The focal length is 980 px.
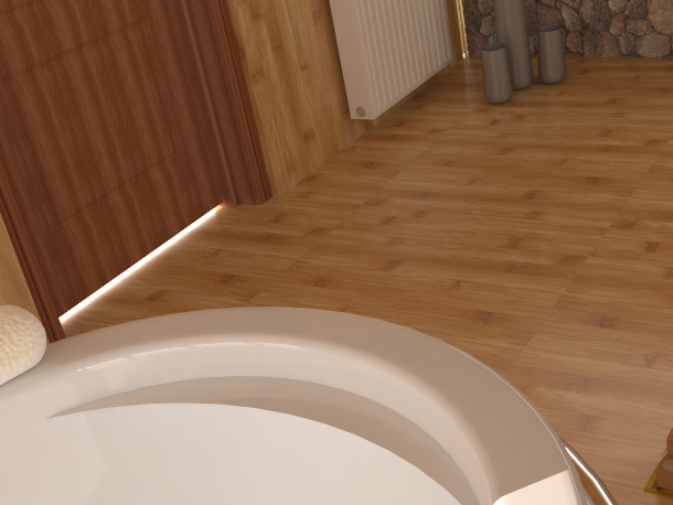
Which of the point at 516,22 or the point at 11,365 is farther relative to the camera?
the point at 516,22

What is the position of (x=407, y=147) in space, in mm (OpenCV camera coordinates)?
(262, -387, 3581)

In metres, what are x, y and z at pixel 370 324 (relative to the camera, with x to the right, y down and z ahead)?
(0.04, 0.09, 1.18)

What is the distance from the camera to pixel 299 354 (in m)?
1.18

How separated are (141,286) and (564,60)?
1.95 metres

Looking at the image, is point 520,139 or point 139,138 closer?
point 139,138

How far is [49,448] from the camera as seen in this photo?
4.09 ft

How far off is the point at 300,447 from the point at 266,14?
2.24 meters

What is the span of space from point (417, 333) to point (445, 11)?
120 inches

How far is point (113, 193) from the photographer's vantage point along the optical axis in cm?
297

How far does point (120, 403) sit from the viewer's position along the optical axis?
1.24 metres

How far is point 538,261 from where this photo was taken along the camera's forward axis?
265 centimetres

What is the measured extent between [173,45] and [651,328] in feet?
5.62

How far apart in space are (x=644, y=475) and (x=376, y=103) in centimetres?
207

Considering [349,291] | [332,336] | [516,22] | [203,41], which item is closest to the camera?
[332,336]

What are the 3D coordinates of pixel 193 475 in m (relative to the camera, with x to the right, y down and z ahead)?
(-0.19, 0.29, 1.30)

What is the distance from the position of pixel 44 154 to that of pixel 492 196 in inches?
52.4

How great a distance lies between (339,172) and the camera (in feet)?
11.4

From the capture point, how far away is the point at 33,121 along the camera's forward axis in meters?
2.70

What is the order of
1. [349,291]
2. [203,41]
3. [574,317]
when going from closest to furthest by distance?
1. [574,317]
2. [349,291]
3. [203,41]

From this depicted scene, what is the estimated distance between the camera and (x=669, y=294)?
238cm

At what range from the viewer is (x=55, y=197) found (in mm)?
2786

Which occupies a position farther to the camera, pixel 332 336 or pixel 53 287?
pixel 53 287
